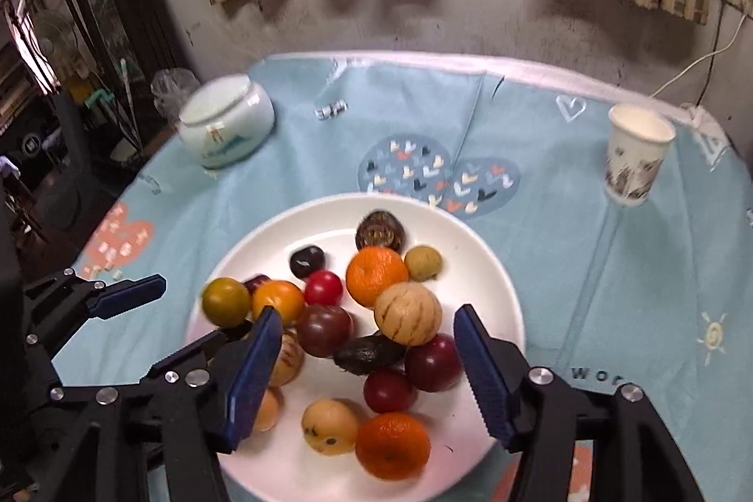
(1) Suppose the small red fruit near [324, 289] stays put and the paper cup gets nudged toward it. Seen from the camera, does the paper cup slide right or left?
Solution: left
(2) If the camera had to face the paper cup squarely, which way would it rotate, left or right?
Solution: right
